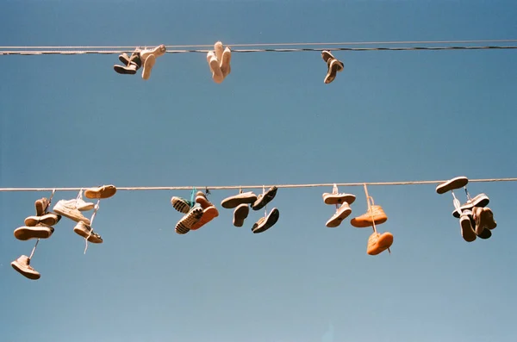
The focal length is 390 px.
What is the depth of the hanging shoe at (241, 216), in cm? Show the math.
Edge pixels: (243, 203), (237, 227)
Physical size across the view ≈ 29.1 cm
Size in the image = sqrt((243 - 237)^2 + (227 - 203)^2) = 25 px
Distance = focal length * physical size / size in the image = 390 * 29.1 / 25 = 454.0 cm
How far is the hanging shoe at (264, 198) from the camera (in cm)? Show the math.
Edge pixels: (252, 209), (277, 187)
Physical size across the view ≈ 39.3 cm
Size in the image = sqrt((277 - 252)^2 + (209 - 187)^2) = 33 px
Distance = focal length * physical size / size in the image = 390 * 39.3 / 33 = 464.5 cm
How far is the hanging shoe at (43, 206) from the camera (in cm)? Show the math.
Edge pixels: (42, 197), (42, 215)
Physical size across the view ≈ 21.3 cm
Size in the image = 215 - 197 = 18 px
Distance = focal length * physical size / size in the image = 390 * 21.3 / 18 = 461.5 cm
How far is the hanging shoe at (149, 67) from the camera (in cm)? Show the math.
Edge pixels: (152, 54), (143, 79)
Physical size across the view ≈ 34.1 cm
Size in the image = sqrt((152 - 143)^2 + (79 - 54)^2) = 27 px
Distance = focal length * physical size / size in the image = 390 * 34.1 / 27 = 492.6 cm
